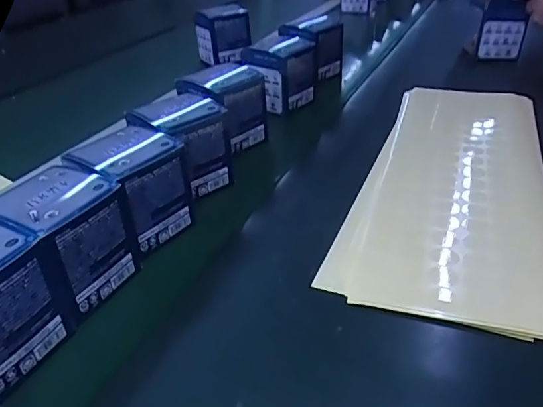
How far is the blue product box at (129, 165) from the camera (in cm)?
46.5
